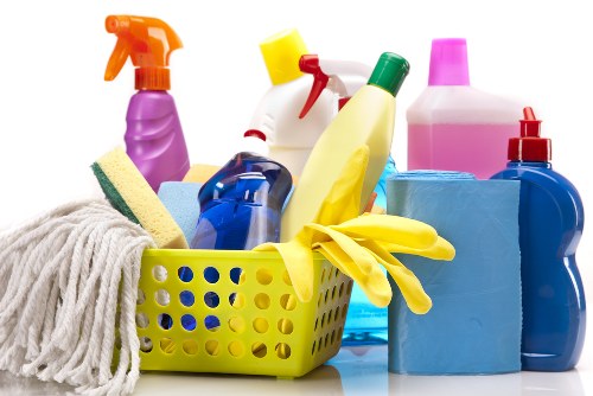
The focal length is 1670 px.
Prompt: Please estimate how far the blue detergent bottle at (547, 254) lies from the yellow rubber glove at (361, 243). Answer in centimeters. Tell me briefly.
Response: 20 cm

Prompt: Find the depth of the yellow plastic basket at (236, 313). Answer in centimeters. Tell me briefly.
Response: Depth: 161 cm.

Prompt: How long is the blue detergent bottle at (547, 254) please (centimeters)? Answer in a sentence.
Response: It measures roughly 27 cm.

